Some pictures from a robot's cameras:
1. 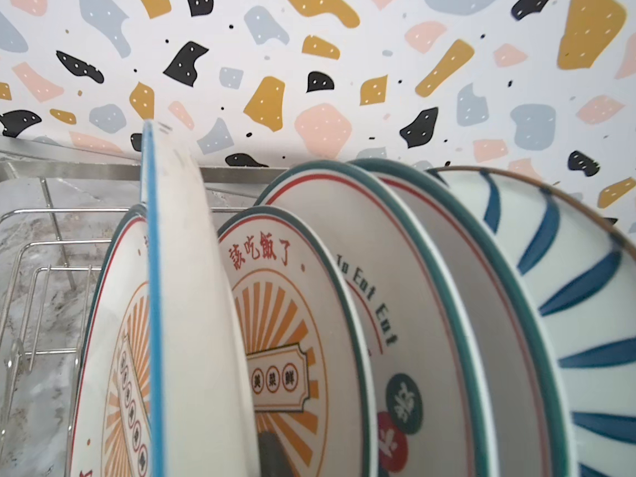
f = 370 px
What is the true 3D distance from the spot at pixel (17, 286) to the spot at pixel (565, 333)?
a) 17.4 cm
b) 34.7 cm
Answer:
b
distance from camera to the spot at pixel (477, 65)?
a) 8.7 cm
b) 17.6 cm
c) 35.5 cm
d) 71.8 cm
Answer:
c
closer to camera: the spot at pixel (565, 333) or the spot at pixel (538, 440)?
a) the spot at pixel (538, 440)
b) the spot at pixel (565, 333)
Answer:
a
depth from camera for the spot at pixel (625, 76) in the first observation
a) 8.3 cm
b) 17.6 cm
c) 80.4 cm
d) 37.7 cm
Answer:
d
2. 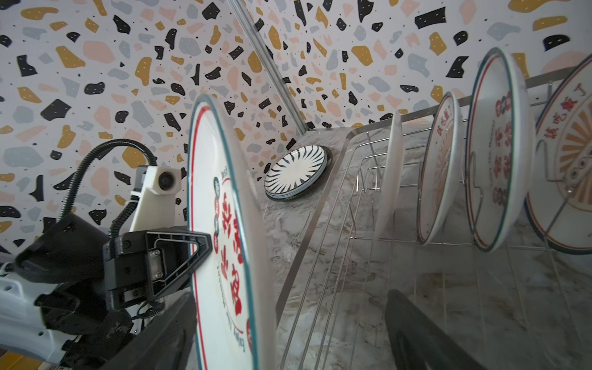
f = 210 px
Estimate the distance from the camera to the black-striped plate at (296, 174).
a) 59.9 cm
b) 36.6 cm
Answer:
a
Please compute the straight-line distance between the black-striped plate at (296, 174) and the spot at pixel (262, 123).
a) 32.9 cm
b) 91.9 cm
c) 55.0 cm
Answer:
a
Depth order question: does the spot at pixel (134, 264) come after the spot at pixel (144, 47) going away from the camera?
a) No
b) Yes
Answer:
a
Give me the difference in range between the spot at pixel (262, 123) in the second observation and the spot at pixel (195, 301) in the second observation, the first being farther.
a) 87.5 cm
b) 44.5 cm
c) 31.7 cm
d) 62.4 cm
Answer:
d
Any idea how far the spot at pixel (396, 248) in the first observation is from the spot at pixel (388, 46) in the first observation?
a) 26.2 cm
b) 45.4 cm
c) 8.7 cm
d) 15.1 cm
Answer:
a
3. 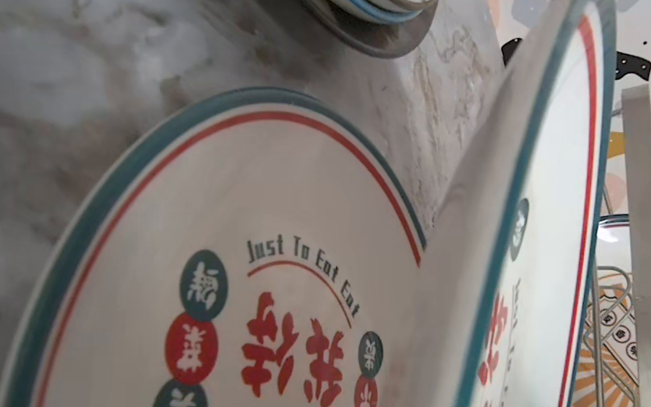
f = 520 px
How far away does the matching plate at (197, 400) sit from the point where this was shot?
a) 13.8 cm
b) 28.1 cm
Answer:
a
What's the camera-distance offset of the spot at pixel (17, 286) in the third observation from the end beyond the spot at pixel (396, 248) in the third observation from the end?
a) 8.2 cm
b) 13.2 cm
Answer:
b
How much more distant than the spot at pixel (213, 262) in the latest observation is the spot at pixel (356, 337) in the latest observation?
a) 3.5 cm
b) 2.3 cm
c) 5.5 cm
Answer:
c
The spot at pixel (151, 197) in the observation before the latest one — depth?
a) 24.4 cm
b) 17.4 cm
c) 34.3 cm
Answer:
a
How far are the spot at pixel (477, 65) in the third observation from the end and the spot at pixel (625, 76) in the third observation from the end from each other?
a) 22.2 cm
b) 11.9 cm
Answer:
b
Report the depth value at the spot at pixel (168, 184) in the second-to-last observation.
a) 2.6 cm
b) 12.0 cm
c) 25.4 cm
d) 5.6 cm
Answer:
c
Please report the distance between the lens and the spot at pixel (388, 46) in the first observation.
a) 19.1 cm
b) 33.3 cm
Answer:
b
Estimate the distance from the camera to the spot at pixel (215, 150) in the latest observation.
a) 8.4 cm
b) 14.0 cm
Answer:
b
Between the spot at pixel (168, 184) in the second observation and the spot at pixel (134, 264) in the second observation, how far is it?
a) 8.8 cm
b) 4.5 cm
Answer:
a
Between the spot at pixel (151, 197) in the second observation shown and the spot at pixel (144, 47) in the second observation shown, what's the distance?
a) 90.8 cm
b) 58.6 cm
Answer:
b
